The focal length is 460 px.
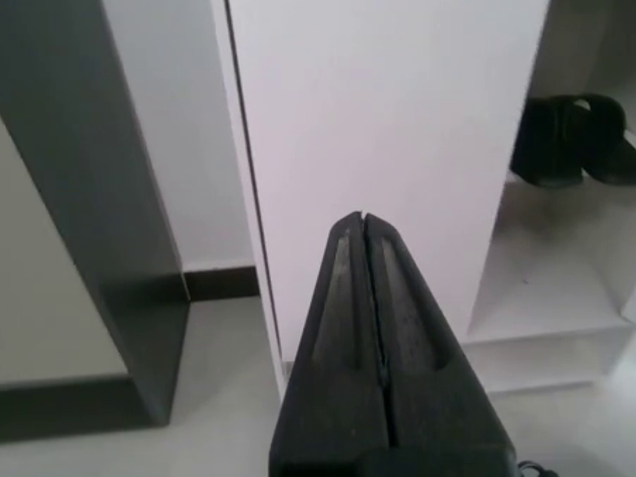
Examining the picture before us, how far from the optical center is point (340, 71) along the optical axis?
346mm

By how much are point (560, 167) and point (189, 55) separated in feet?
1.481

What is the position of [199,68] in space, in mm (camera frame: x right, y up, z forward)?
(-150, 215, 586)

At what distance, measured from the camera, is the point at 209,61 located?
0.581m

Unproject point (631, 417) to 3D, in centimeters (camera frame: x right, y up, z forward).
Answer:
(42.8, -24.4, 60.5)

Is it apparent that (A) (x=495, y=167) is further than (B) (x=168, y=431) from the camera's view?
No

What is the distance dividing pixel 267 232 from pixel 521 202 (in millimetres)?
482

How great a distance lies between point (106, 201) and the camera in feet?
1.654

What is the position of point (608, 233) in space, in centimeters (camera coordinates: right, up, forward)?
(38.4, 0.6, 59.2)

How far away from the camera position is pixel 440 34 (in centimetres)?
33.5

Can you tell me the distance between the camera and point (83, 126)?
1.517ft

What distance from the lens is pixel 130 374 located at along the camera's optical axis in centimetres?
54.4

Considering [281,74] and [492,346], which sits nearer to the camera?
[281,74]

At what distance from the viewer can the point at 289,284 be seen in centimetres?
47.6

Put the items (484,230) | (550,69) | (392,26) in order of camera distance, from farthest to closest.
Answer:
(550,69), (484,230), (392,26)

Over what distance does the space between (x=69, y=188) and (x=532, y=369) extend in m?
0.610

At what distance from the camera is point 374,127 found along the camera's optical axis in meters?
0.376

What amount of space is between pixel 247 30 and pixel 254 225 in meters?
0.170

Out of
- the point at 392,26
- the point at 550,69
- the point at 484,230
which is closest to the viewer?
the point at 392,26

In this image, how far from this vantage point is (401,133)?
0.380 metres

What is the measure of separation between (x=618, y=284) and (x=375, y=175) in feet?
1.283

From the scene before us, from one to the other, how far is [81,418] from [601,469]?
675 mm

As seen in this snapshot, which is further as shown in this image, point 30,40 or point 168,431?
point 168,431
